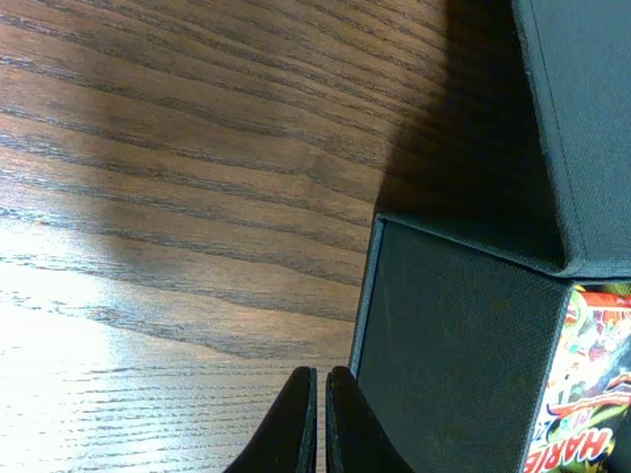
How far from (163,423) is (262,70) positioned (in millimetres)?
127

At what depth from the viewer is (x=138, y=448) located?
15.0cm

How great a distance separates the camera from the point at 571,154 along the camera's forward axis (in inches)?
3.98

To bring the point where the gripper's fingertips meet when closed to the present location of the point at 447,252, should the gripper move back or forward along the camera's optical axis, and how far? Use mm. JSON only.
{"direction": "forward", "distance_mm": 40}

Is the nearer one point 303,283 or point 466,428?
point 466,428

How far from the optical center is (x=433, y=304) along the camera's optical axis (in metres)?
0.141

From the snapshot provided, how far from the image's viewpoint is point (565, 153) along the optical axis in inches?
3.97

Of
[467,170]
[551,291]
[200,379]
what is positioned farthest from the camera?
[467,170]

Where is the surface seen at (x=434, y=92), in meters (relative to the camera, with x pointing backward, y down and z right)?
(-0.165, -0.056, 0.046)

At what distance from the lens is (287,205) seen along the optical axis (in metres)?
0.151

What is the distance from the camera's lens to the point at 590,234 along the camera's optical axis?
0.315 ft

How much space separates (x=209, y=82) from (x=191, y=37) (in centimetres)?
1.3

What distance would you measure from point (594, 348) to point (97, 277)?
22.3 centimetres

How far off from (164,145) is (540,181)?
0.167 meters

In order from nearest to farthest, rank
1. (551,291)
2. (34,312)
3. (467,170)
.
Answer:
1. (551,291)
2. (34,312)
3. (467,170)

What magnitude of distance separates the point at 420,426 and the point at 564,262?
3.14 inches

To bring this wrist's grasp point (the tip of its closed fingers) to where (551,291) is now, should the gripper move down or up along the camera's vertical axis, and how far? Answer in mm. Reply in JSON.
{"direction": "up", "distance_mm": 20}

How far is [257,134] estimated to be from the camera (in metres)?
0.141

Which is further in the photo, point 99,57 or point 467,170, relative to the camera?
point 467,170

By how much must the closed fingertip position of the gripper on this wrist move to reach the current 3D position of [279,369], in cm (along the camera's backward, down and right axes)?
(-7.1, 1.8, -1.4)

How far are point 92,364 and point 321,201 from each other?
0.093 metres

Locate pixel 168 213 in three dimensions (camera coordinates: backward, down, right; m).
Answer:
(-0.136, -0.007, -0.046)

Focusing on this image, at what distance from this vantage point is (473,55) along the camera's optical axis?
168 millimetres

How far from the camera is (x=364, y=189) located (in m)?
0.162

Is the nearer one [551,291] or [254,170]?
[551,291]

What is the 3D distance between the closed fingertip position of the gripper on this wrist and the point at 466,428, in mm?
61

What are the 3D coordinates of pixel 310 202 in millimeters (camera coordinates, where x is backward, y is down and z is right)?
(-154, -12, -2)
